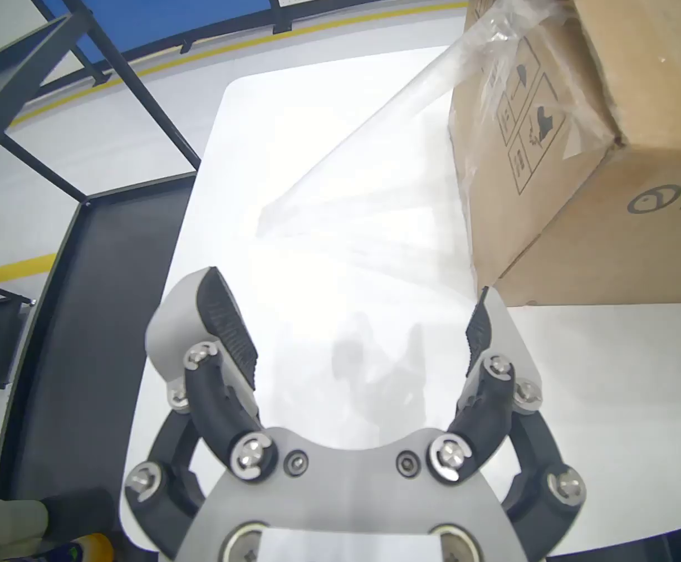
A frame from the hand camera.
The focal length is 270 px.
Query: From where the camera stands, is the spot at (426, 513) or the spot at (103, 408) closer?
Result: The spot at (426, 513)
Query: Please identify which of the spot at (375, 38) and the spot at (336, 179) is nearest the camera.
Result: The spot at (336, 179)
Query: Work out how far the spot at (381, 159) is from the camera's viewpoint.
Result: Approx. 30.0cm
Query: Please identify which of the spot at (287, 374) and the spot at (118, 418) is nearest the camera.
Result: The spot at (287, 374)
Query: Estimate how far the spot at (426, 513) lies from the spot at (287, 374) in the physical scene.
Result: Approx. 19.0cm
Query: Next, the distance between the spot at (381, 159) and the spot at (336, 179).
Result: Approx. 5.7cm
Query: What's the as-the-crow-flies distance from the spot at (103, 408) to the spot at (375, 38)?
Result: Approx. 209.7cm
